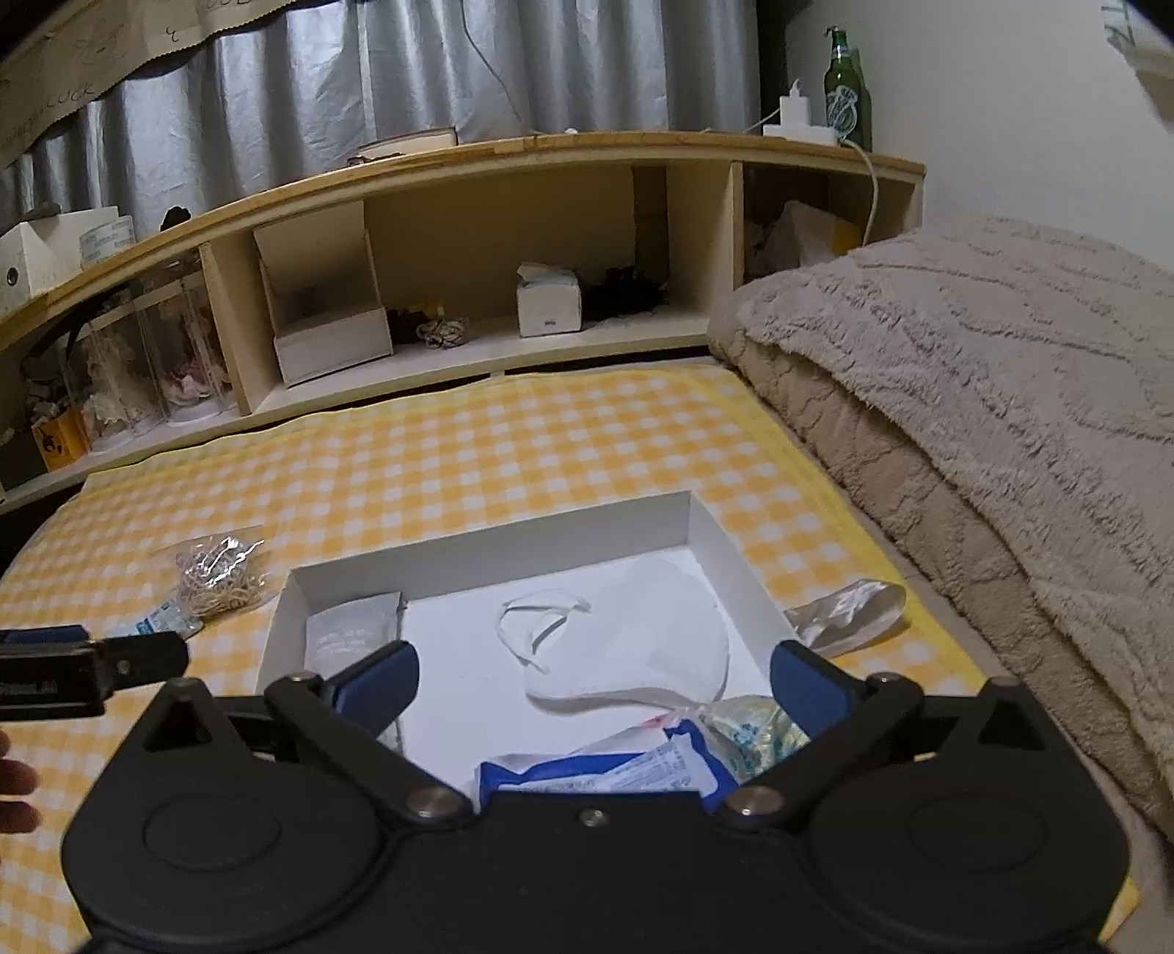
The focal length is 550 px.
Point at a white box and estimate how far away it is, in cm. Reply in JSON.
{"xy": [470, 713], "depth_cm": 31.4}
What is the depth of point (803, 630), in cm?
34.7
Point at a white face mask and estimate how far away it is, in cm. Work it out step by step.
Location: (650, 641)
Edge pixels: (524, 678), (720, 616)
Span in pixels = √((720 − 524)² + (678 − 616)²) = 206 px
True span ≈ 13.9 cm
Depth = focal length × true span ÷ span in pixels = 550 × 13.9 ÷ 206 = 37.1 cm
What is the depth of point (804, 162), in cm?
61.0
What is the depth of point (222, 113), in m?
0.591
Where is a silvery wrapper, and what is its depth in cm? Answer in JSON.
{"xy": [858, 614], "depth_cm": 34.4}
